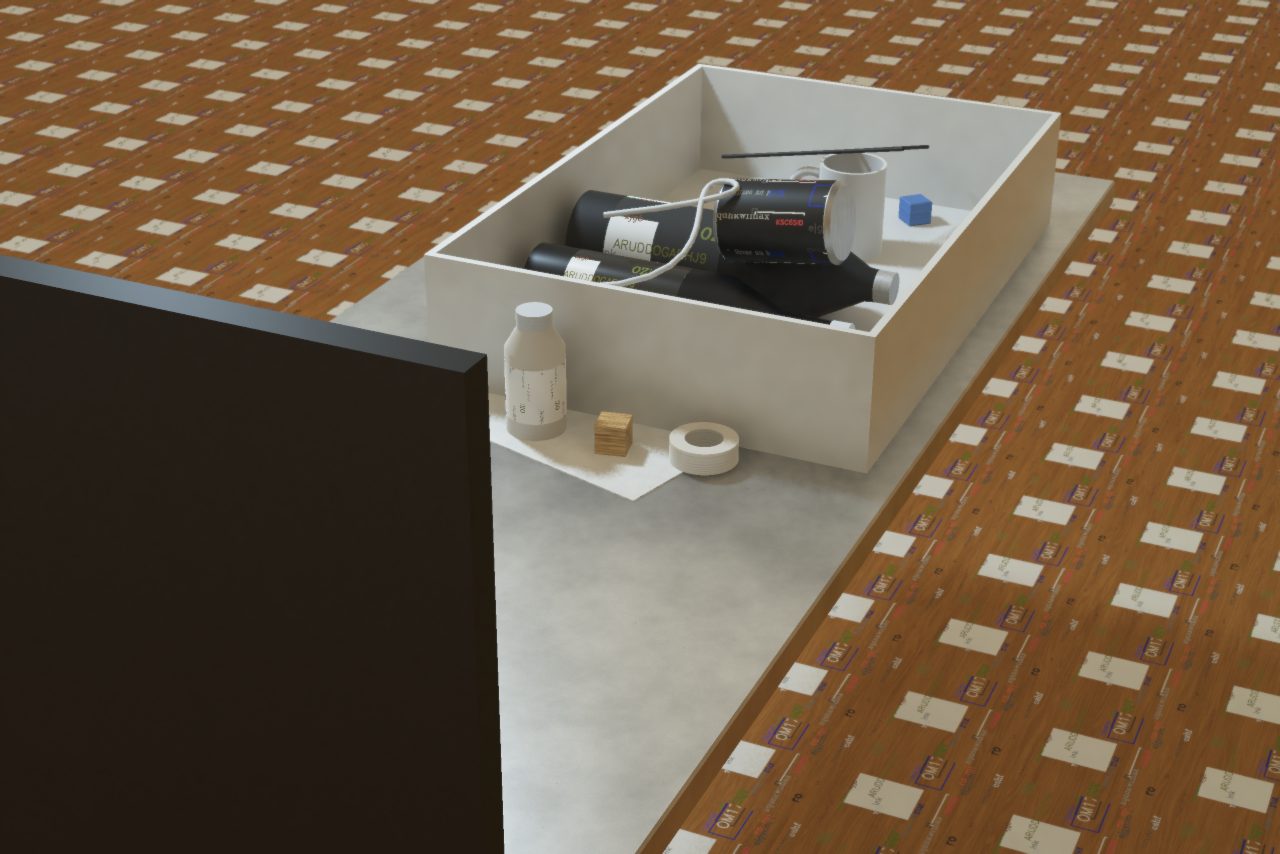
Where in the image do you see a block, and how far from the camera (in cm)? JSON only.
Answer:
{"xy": [915, 210], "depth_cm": 205.6}

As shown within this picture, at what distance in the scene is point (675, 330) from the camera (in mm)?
1612

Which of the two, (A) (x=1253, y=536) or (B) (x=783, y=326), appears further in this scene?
(A) (x=1253, y=536)

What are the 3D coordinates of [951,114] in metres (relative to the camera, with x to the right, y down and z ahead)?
(0.323, -0.324, 2.067)

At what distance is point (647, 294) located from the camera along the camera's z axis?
5.285ft

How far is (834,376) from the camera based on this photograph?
1569 mm

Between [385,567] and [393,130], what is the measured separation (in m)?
3.963

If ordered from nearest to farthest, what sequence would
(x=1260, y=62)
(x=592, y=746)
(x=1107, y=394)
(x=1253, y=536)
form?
1. (x=592, y=746)
2. (x=1253, y=536)
3. (x=1107, y=394)
4. (x=1260, y=62)

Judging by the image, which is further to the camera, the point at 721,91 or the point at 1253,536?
the point at 1253,536

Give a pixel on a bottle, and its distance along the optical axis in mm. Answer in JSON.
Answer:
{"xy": [535, 375], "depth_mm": 1611}

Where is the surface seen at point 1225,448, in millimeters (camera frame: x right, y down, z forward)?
(977, 36, 3322)

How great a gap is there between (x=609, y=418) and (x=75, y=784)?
0.659 meters

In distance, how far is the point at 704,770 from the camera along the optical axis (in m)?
1.261

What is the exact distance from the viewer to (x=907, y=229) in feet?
6.744

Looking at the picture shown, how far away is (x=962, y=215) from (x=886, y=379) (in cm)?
54.9

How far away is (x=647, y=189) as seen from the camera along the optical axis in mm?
2088

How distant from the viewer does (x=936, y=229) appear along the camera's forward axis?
6.745 feet

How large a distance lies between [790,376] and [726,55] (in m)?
3.839

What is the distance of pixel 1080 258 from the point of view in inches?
159.70
